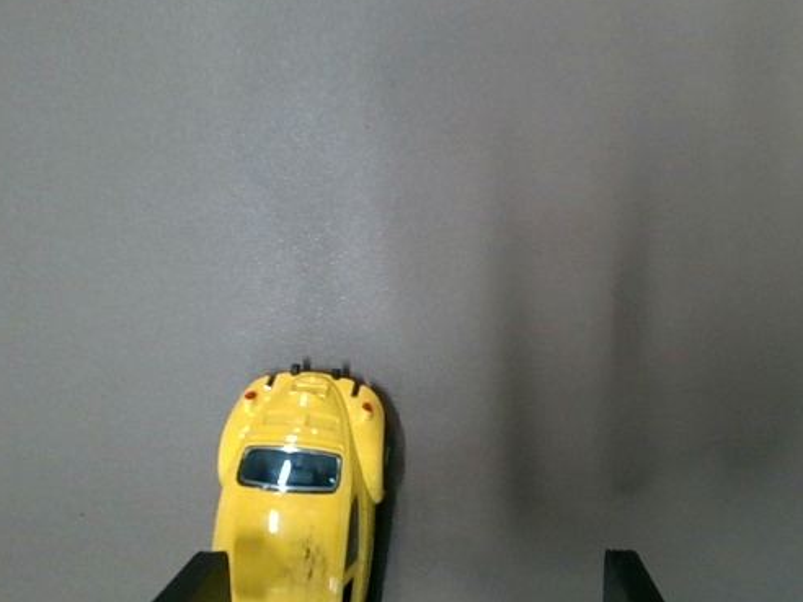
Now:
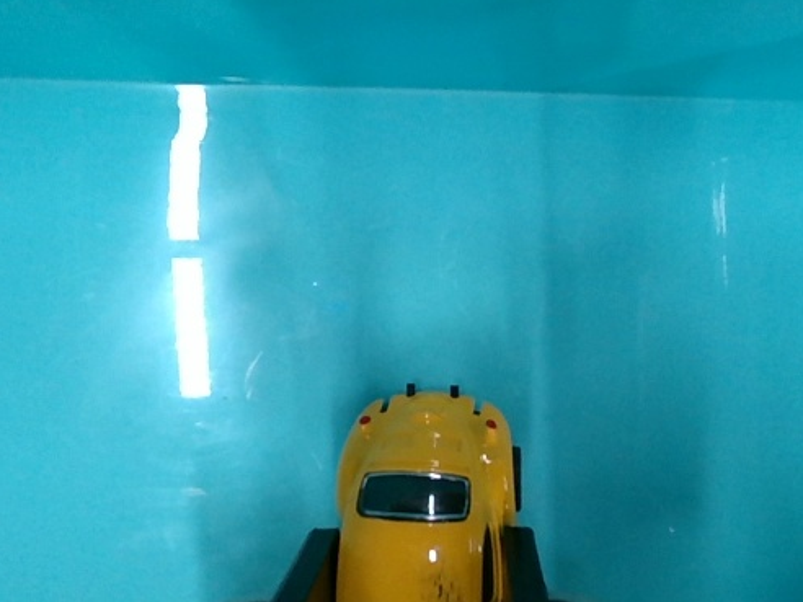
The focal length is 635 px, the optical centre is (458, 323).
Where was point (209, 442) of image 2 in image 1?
out of view
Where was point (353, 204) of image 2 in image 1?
out of view
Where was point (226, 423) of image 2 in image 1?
out of view
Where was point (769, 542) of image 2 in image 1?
out of view
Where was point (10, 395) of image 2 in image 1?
out of view
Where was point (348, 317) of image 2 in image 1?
out of view
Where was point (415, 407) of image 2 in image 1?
moved
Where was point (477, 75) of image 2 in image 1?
out of view
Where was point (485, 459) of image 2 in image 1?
moved
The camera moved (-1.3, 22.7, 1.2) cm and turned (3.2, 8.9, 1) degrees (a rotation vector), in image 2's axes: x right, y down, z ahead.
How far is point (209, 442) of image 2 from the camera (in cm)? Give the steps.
Same point in image 1: out of view, so can't triangulate
Depth by eye ≈ 17.6 cm
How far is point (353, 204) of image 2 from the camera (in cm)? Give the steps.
Same point in image 1: out of view, so can't triangulate
Depth by eye ≈ 17.8 cm
